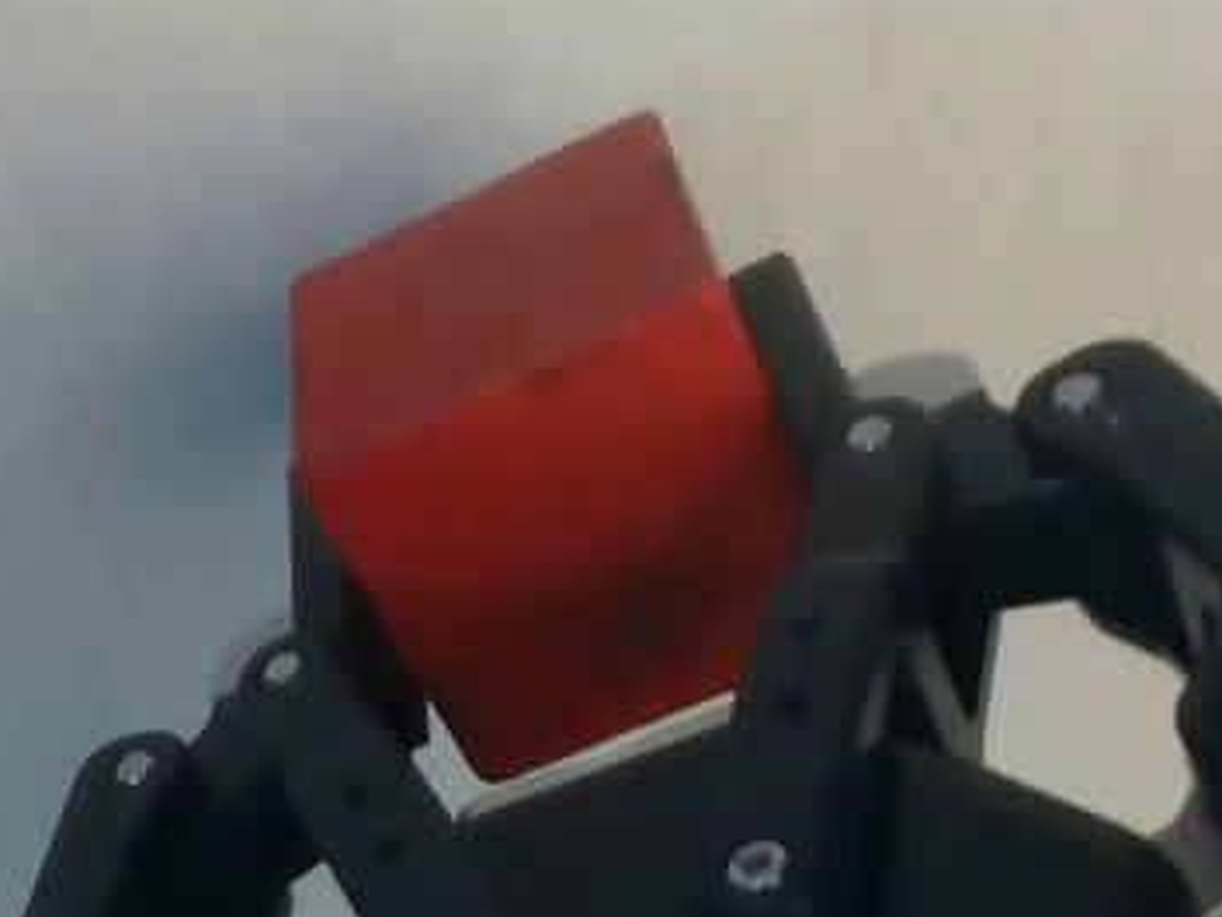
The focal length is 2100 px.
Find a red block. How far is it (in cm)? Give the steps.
Pixel: (546, 467)
Endpoints: (336, 547), (759, 370)
Span in the image = sqrt((759 - 336)^2 + (547 - 370)^2) = 459 px
True span: about 4.2 cm
Depth = focal length * true span / span in the image = 2100 * 4.2 / 459 = 19.2 cm
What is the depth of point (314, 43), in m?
0.299
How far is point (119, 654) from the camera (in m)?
0.357
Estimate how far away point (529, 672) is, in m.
0.208
